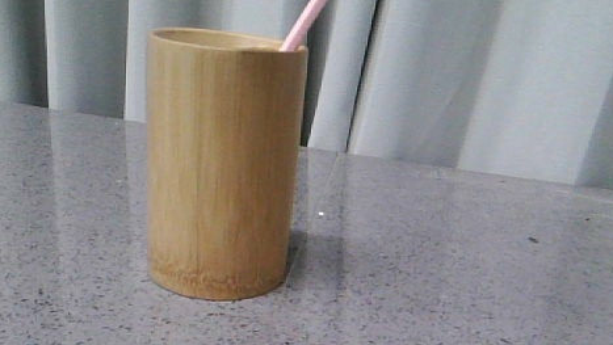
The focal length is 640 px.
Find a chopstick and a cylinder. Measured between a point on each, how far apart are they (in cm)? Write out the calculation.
Chopstick: pixel (315, 8), depth ≈ 33.7 cm
Cylinder: pixel (223, 164), depth ≈ 31.0 cm
Offset in the image plane ≈ 9.6 cm
Depth offset = 33.7 - 31.0 = 2.7 cm
Total distance = √(offset in the image plane² + depth offset²) = √(9.6² + 2.7²) = 10.0 cm
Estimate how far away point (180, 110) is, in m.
0.303
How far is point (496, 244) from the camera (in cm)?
47.5
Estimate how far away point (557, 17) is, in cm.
61.7
